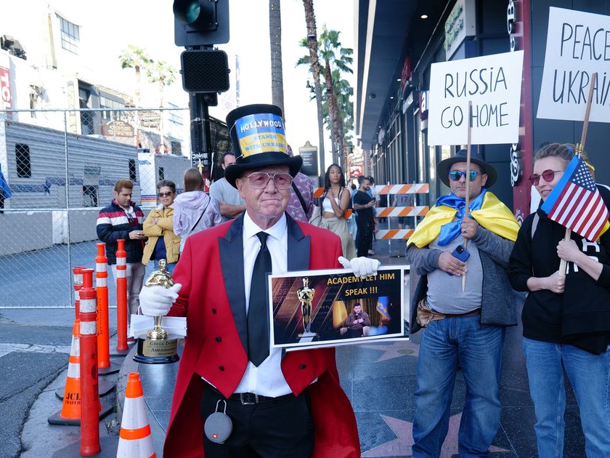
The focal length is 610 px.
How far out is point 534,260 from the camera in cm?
317

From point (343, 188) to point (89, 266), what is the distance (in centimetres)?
695

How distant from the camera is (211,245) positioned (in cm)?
251

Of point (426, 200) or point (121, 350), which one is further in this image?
point (426, 200)

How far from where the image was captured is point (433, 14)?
44.4 feet

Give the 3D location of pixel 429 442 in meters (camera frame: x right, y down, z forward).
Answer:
(0.76, 1.29, 3.66)

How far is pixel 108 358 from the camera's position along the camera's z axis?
20.5 feet

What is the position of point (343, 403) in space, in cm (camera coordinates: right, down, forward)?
(17, 75, 262)

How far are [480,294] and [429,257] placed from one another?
1.18ft

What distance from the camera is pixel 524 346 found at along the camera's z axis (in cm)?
325

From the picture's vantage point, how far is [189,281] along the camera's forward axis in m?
2.50

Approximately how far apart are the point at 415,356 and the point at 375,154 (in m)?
55.1

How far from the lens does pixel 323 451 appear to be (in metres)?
2.58

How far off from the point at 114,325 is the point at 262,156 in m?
7.27

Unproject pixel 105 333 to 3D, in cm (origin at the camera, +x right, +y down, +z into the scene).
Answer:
(-192, 101, 601)

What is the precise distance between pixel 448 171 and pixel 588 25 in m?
1.51

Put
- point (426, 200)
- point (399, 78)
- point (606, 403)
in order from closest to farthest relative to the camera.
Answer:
point (606, 403) < point (426, 200) < point (399, 78)

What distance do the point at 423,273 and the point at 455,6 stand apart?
27.2ft

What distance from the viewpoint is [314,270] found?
7.61 feet

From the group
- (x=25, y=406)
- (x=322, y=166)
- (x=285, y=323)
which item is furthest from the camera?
(x=322, y=166)

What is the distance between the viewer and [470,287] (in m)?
3.50

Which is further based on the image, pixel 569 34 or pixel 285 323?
pixel 569 34
